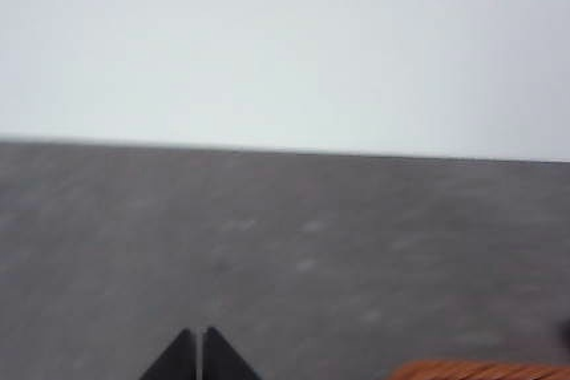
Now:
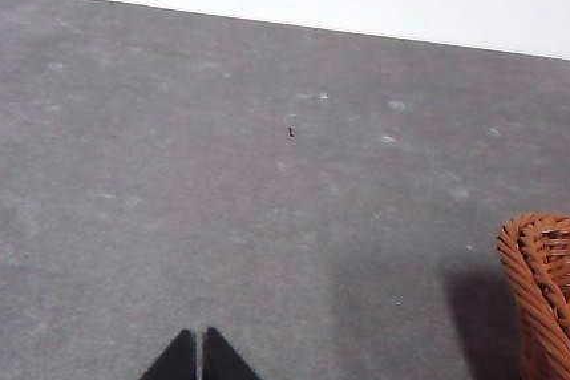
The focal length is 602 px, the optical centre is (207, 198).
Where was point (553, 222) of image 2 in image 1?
[431, 369]
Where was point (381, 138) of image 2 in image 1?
[300, 265]
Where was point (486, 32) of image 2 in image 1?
[387, 142]
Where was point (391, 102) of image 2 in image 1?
[307, 225]
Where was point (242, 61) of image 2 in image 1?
[174, 194]
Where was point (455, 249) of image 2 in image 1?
[366, 376]
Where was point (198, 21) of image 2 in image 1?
[132, 153]
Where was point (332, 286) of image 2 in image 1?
out of view
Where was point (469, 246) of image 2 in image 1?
[378, 372]
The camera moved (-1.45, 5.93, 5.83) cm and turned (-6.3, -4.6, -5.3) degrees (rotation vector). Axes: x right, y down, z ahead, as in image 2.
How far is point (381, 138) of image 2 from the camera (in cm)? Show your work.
In image 1: (300, 265)
Lens distortion: small
Without the rotation = (300, 265) rotated by (6.3, 4.6, 5.3) degrees = (346, 210)
Disparity in y = 210 - 138 = 72 px
Pixels from centre = 210 - 198 = 12 px
Depth = (focal length × move down - pixels from centre × move ahead) / disparity = (602 × 5.93 - 12 × 5.83) / 72 = (3569.86 - 69.96) / 72 = 3499.9 / 72 = 48.6 cm
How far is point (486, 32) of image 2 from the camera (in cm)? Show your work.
In image 1: (387, 142)
Lens distortion: small
Without the rotation = (387, 142) rotated by (6.3, 4.6, 5.3) degrees = (452, 92)
Disparity in y = 92 - 32 = 60 px
Pixels from centre = 92 - 198 = -106 px
Depth = (focal length × move down - pixels from centre × move ahead) / disparity = (602 × 5.93 - (-106) × 5.83) / 60 = (3569.86 - (-617.98)) / 60 = 4187.84 / 60 = 69.8 cm
